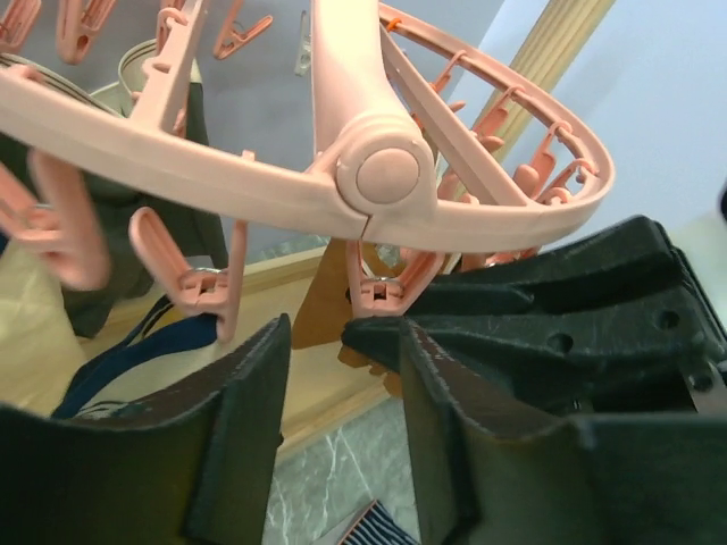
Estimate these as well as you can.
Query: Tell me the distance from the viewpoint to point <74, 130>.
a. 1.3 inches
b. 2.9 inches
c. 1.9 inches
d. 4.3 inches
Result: d.
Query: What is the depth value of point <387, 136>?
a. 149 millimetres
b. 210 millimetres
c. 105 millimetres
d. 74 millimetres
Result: c.
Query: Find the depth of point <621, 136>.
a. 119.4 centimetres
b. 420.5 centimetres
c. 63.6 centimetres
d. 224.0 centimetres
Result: c.
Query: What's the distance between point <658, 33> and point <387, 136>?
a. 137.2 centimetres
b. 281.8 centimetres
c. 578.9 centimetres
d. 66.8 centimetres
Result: d.
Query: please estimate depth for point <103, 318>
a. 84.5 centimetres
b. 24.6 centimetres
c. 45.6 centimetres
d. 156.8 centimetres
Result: c.
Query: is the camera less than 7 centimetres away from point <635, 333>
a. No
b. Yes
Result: a.
